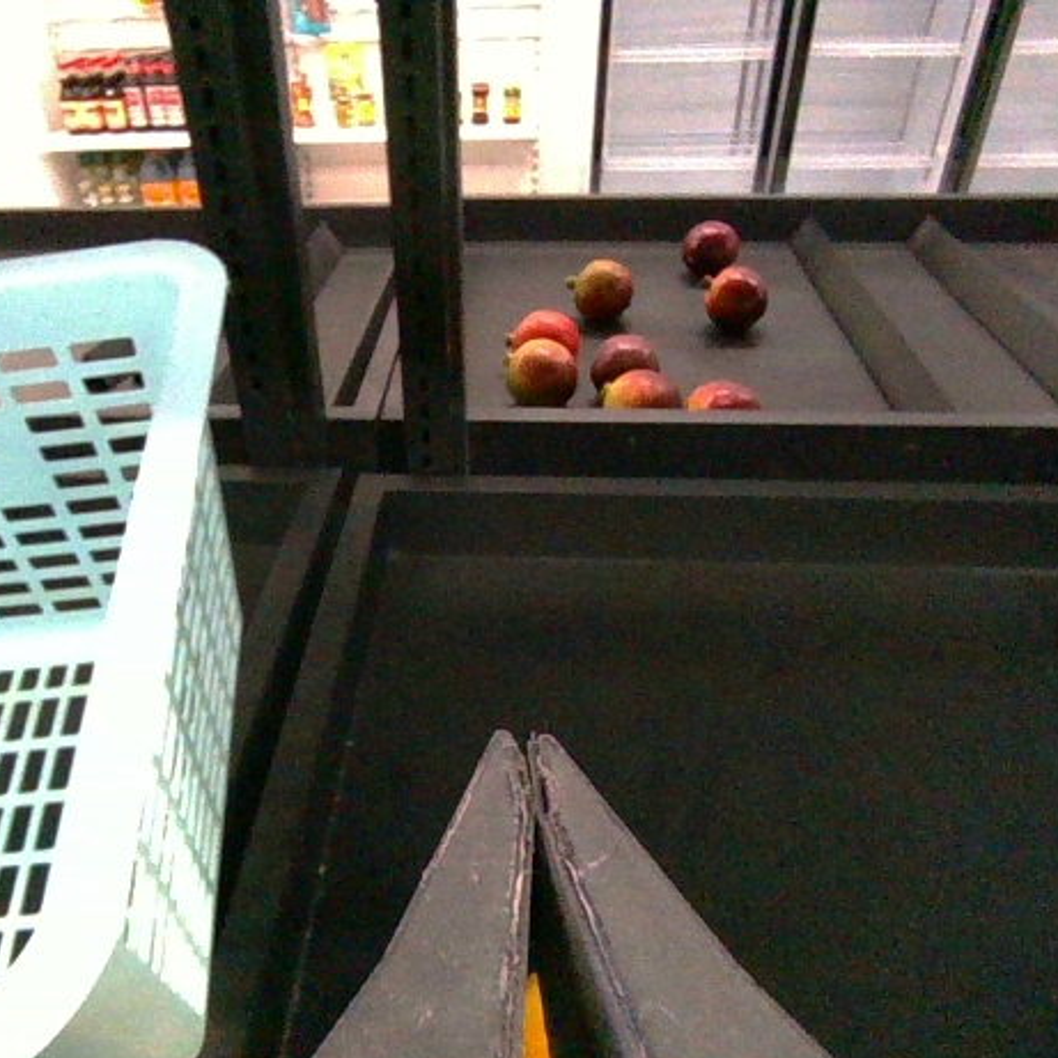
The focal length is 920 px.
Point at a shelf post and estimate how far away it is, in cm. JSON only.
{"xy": [226, 44], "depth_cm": 61.9}
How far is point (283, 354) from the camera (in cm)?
76.4
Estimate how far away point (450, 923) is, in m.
0.07
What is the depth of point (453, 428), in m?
0.79
